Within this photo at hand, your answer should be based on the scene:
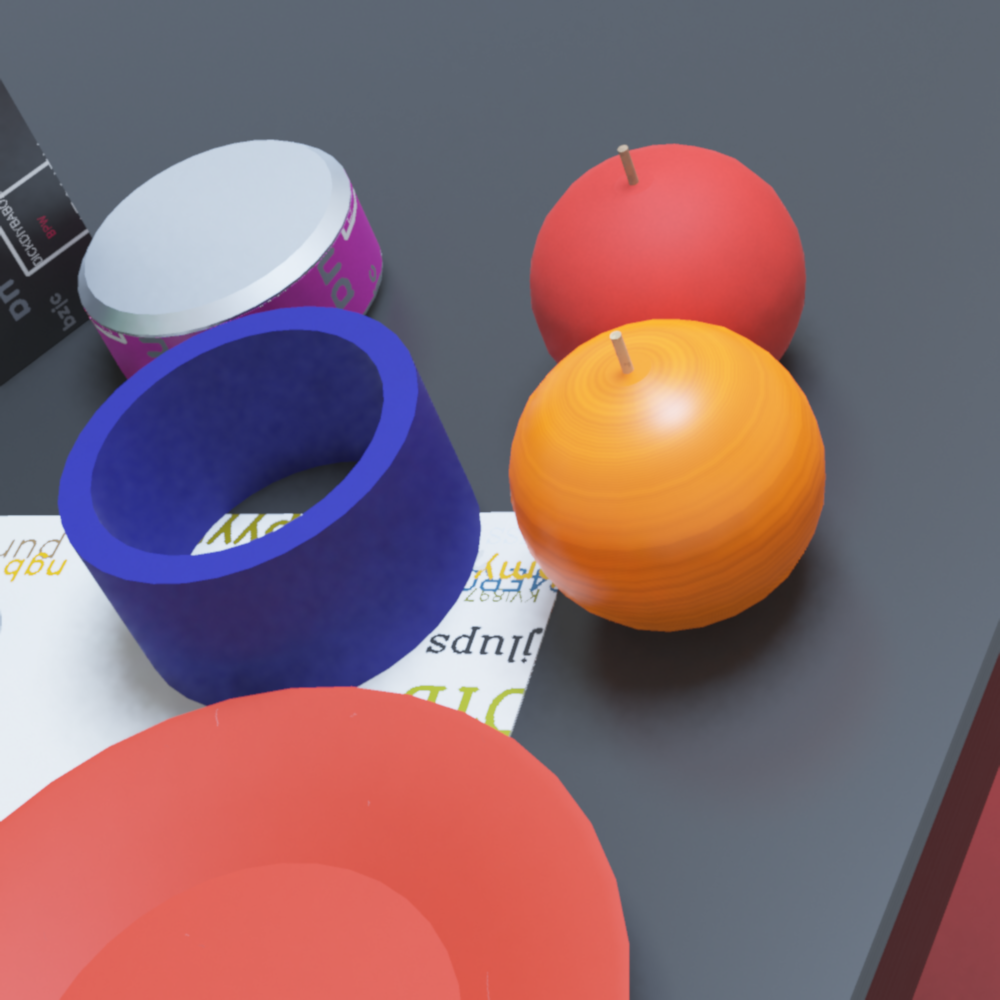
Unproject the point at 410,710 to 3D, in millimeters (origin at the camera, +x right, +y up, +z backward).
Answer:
(-20, -47, -447)

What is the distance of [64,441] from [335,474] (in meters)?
0.097

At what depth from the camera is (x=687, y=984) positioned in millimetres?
398

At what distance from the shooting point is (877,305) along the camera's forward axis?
519mm

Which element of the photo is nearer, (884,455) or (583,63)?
(884,455)

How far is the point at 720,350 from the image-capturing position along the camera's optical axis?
17.07 inches

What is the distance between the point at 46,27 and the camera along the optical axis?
0.780 metres

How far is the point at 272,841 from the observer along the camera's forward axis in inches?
17.66

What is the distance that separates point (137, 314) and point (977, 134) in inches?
9.35

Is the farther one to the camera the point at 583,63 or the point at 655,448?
the point at 583,63

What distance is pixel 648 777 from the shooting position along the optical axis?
1.434 feet

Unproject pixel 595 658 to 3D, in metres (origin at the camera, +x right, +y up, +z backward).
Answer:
(0.022, -0.037, -0.466)

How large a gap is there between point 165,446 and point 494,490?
0.281 ft

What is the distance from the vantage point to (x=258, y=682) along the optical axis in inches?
18.79

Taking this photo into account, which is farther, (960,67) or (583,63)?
(583,63)

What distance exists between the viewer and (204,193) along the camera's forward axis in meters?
0.592

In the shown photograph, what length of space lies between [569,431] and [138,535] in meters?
0.137

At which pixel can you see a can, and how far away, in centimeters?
[227, 248], 56.8 centimeters
